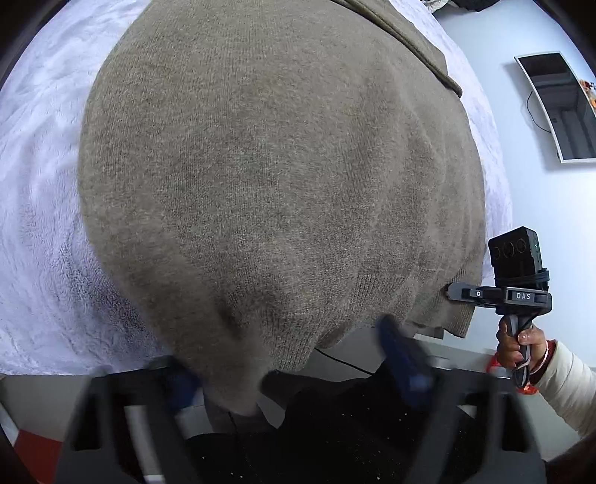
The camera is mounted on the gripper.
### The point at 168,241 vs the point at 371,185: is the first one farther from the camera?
no

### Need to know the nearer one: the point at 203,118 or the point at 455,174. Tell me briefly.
The closer one is the point at 203,118.

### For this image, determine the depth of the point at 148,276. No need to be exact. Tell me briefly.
Depth: 0.07 metres.

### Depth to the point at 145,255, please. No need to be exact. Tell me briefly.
0.07 metres from the camera.

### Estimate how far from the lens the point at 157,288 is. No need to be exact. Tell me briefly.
Looks like 0.08 metres.

